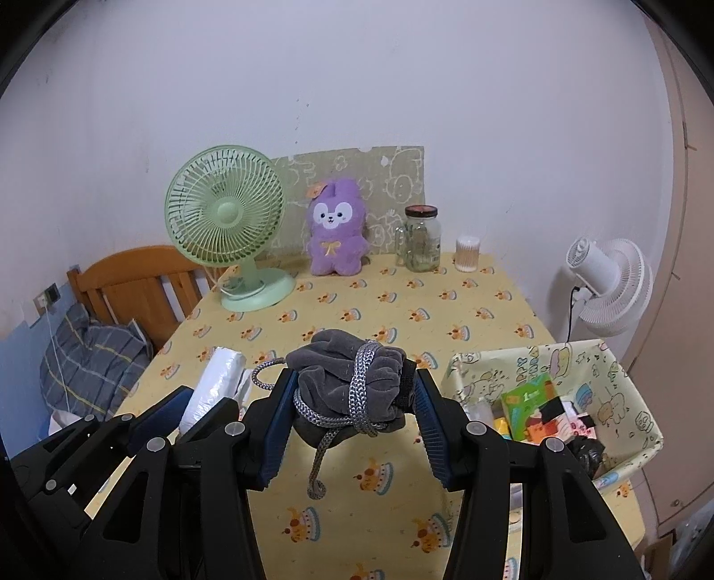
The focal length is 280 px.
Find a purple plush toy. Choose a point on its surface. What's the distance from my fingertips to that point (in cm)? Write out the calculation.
Where the fingertips would meet: at (357, 381), depth ≈ 12.9 cm
Purple plush toy: at (338, 246), depth ≈ 58.7 cm
Ahead = object depth − fingertip depth = 58.7 − 12.9 = 45.8 cm
Right of the fingertips ≈ -3.7 cm
Down from the fingertips ≈ -16.5 cm
Total distance = √(ahead² + right² + down²) = √(45.8² + (-3.7)² + (-16.5)²) = 48.8 cm
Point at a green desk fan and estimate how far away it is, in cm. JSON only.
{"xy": [224, 206], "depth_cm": 37.6}
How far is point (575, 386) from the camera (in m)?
0.239
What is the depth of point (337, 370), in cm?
11.2
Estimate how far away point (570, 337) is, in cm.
62.2
